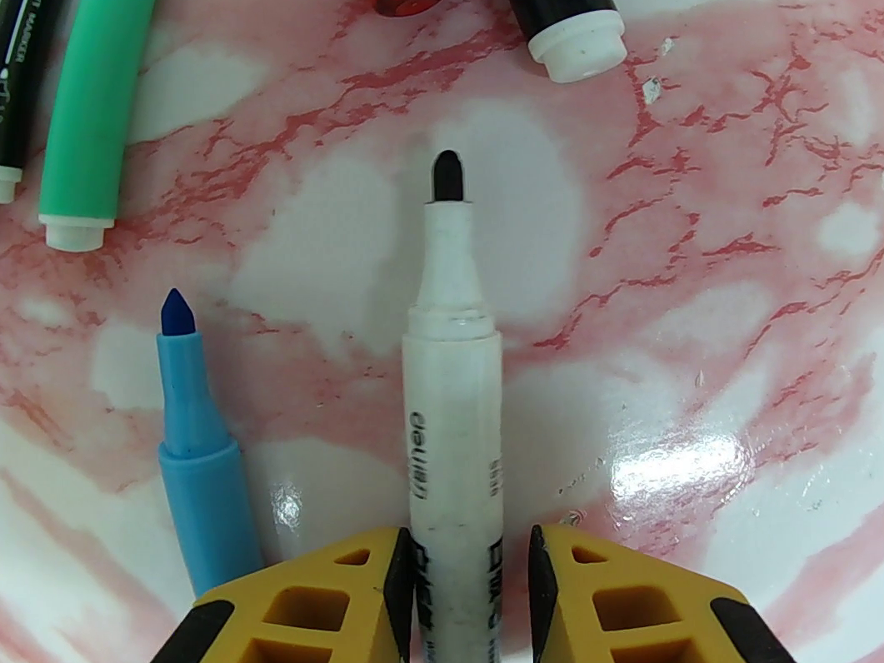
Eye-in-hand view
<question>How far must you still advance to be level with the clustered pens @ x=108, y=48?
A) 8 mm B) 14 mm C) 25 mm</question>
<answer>C) 25 mm</answer>
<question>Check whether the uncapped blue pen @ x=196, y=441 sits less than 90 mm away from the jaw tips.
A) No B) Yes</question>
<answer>B) Yes</answer>
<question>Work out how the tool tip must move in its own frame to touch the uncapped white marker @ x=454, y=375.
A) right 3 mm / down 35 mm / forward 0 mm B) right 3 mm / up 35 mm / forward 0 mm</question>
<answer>B) right 3 mm / up 35 mm / forward 0 mm</answer>
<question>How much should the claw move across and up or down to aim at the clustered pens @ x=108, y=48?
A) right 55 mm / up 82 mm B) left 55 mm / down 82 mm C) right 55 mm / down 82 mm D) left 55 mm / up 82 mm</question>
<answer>D) left 55 mm / up 82 mm</answer>
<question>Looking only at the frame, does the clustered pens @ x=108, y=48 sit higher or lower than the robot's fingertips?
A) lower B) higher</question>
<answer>B) higher</answer>
